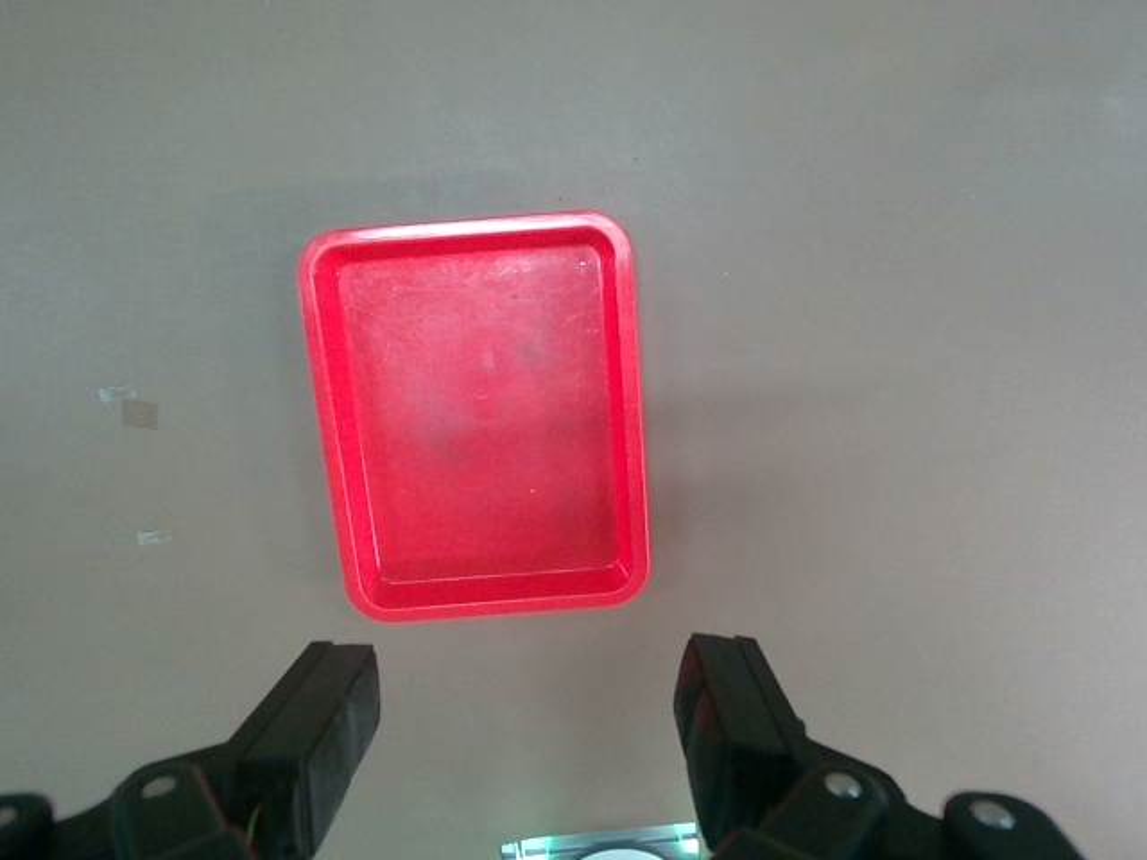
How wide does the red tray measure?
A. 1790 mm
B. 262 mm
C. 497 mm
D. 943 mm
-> B. 262 mm
